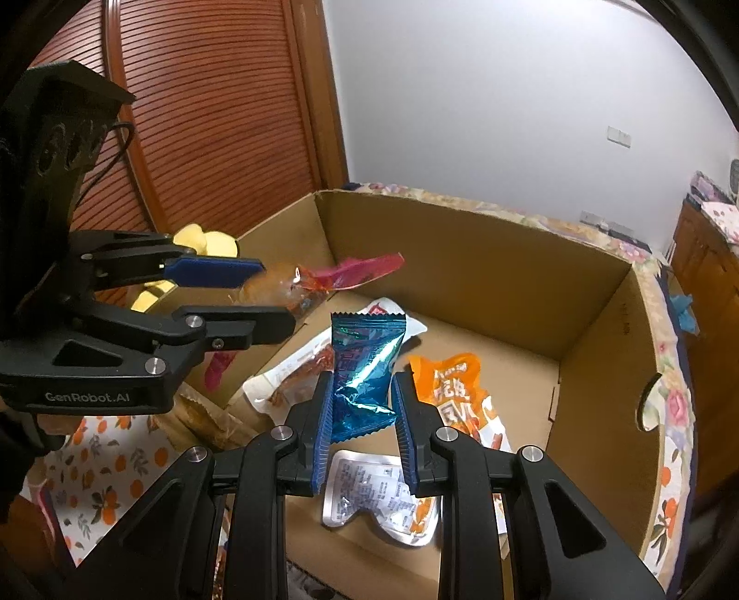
Query: From this vantage point, how far off is point (369, 64) (cm)?
Result: 141.6 centimeters.
Query: what is distance of point (548, 433) to the camera
In cm, please.
Result: 18.1 centimeters.
Query: From the camera, how far is the teal foil snack at (365, 374) (cm)?
Result: 11.4 centimeters.
Query: Could you estimate how far point (340, 195) is from the camera (cm)?
Result: 26.6 centimeters.
Query: How far does point (501, 219) lie from the point of view of this shot (cm)?
Result: 19.3 centimeters.
